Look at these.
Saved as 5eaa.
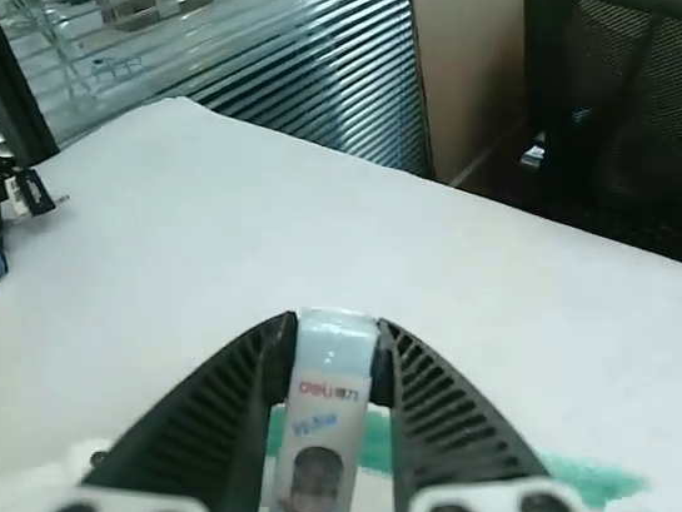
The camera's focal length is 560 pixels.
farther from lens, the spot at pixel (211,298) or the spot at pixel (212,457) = The spot at pixel (211,298)
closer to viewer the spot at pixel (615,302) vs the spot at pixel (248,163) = The spot at pixel (615,302)
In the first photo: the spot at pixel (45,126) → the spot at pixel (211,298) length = 34.9 cm
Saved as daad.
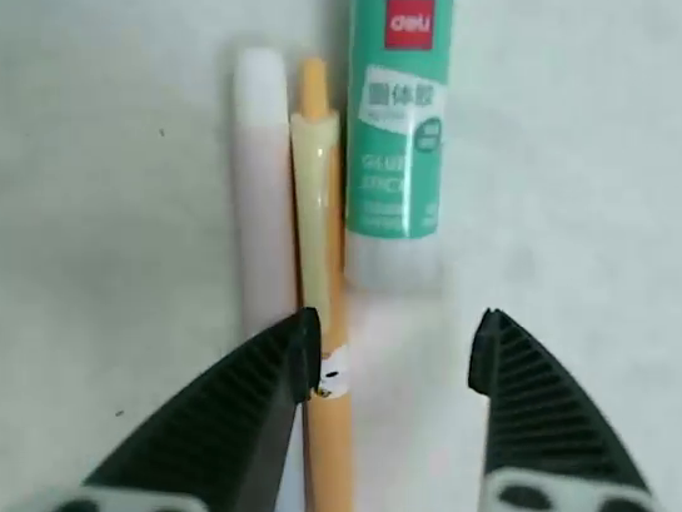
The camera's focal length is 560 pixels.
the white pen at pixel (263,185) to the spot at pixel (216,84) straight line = 2.3 cm
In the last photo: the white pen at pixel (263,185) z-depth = 12.3 cm
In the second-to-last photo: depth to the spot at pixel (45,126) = 61.8 cm
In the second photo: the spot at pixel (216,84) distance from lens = 12.0 cm
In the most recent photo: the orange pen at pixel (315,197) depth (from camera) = 12.1 cm
